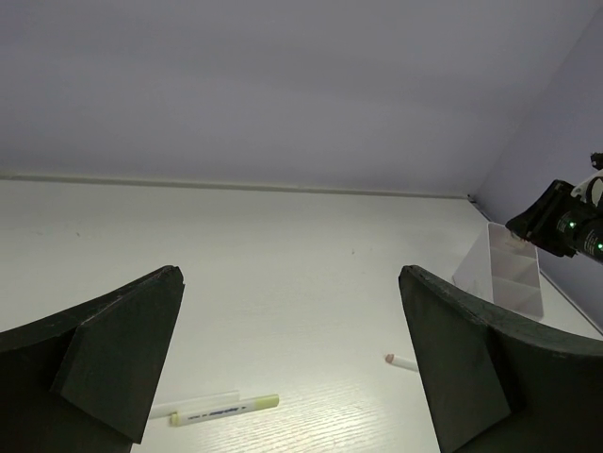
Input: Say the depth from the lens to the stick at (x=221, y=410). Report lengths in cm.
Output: 41.9 cm
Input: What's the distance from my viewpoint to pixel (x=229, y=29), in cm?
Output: 61.1 cm
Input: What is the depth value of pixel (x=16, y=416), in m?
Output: 0.066 m
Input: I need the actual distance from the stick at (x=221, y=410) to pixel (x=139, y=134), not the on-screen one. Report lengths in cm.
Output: 51.5 cm
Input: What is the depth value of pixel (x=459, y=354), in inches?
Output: 3.8 in
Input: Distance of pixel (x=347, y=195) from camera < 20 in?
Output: nope
